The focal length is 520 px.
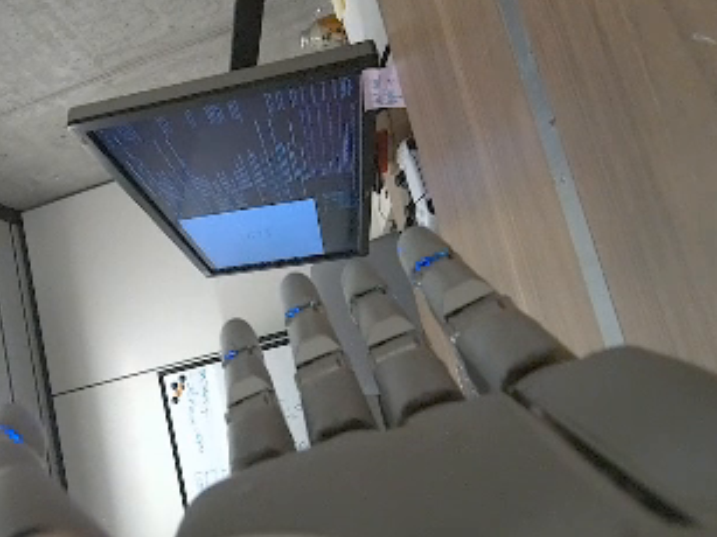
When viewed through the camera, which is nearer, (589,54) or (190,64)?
(589,54)

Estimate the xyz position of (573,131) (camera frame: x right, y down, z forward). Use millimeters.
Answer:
(88, -54, 264)

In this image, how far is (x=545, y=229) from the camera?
317 mm

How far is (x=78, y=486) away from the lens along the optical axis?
2.100m

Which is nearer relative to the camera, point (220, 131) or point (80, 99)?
point (220, 131)

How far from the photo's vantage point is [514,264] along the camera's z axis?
37.4 cm

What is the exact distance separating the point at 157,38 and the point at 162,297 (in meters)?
1.119

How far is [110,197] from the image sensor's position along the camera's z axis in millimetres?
2272

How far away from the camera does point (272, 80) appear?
1.921 ft

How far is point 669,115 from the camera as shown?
0.205 meters

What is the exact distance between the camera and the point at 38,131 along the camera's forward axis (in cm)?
163.8

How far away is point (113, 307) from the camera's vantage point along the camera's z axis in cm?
220.9

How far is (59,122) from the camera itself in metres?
1.633

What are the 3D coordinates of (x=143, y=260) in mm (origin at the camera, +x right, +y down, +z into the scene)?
(-996, -39, 2246)

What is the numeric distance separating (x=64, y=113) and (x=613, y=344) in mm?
1797

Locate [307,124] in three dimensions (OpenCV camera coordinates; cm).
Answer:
(-7.0, -16.5, 66.5)

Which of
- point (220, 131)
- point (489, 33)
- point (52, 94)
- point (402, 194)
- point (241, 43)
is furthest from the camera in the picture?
point (52, 94)

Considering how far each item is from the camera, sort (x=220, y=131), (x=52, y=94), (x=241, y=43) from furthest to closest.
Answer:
(x=52, y=94), (x=241, y=43), (x=220, y=131)

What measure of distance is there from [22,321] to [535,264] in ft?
7.694

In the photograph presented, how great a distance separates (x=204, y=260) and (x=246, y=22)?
0.399 meters

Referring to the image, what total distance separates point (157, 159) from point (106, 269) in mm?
1815

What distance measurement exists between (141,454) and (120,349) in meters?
0.452

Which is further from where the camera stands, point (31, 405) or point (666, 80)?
point (31, 405)
